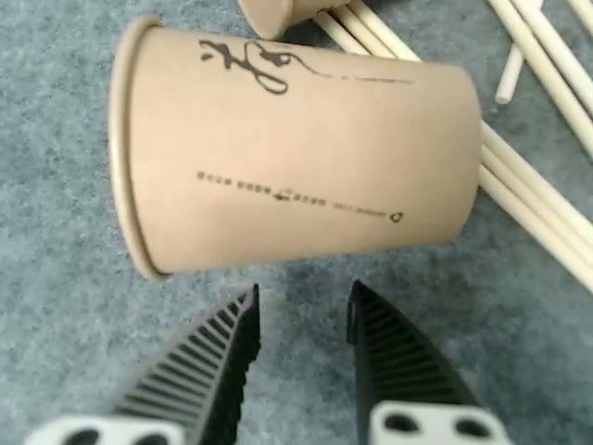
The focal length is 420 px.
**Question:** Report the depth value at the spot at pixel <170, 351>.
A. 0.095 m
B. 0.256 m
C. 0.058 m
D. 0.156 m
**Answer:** A

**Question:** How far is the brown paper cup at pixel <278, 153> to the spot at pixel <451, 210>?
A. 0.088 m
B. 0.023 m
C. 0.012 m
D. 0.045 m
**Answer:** D

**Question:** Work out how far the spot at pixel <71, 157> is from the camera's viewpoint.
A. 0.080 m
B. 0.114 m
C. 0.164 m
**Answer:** C

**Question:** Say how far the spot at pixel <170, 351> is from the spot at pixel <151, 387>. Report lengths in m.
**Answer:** 0.011 m

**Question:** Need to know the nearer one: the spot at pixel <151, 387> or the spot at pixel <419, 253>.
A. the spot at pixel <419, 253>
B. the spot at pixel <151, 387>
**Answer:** B

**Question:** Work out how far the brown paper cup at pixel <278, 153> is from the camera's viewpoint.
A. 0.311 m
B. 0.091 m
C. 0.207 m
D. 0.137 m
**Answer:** B

